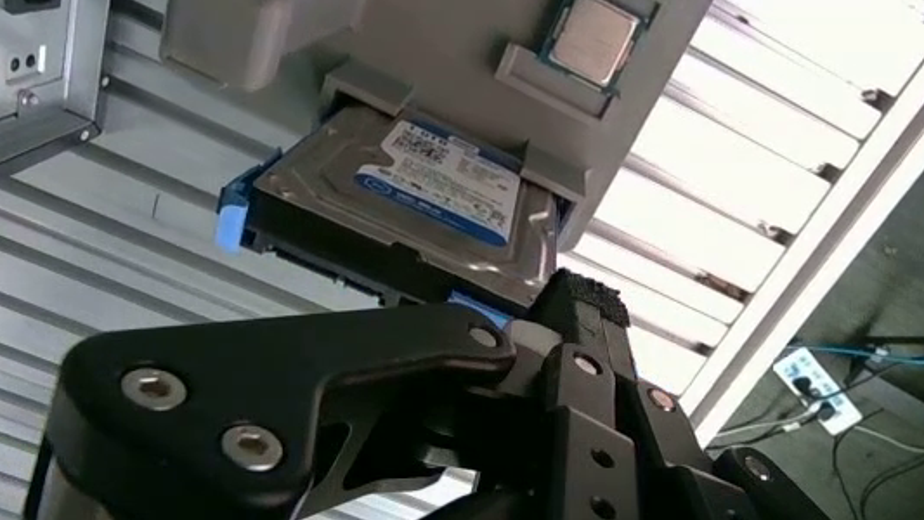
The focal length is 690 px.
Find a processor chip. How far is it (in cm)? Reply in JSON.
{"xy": [593, 44], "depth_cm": 30.7}
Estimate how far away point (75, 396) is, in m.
0.07
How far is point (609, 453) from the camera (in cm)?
9.6
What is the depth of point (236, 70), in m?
0.20
